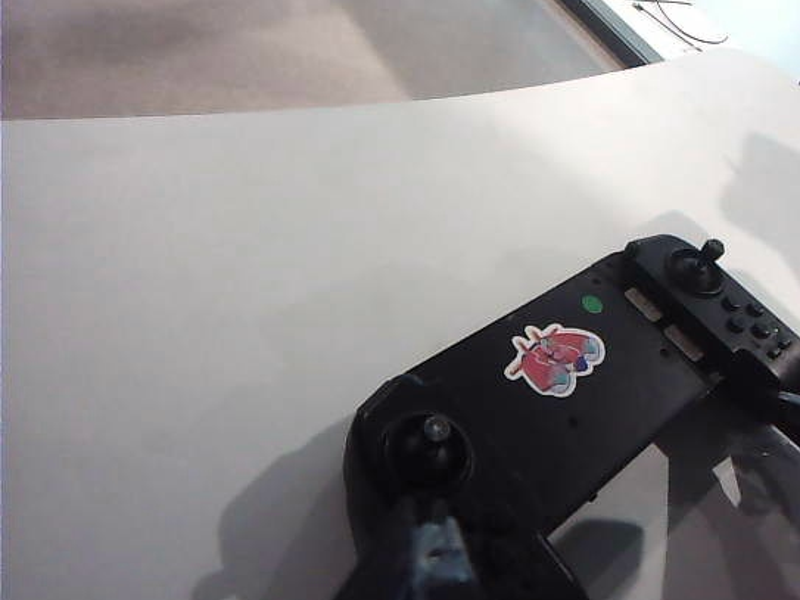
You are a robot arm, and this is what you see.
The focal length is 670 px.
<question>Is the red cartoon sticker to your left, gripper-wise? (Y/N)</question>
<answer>N.</answer>
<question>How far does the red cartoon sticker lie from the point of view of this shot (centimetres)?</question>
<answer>29.6 cm.</answer>
